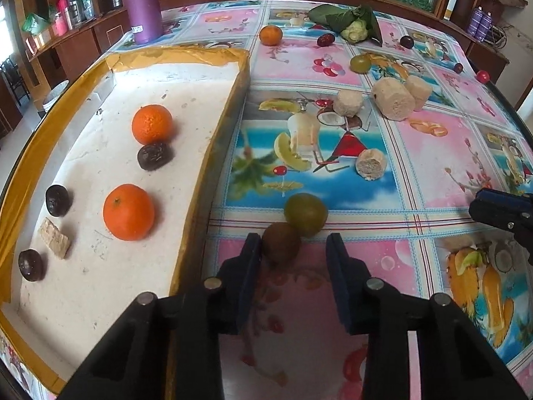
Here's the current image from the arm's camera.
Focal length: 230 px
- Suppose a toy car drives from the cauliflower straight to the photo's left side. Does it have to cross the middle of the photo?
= yes
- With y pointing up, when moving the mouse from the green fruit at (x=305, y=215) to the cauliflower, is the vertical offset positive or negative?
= positive
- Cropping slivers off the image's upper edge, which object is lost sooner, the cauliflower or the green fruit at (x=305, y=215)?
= the cauliflower
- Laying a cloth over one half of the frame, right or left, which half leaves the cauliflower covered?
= right
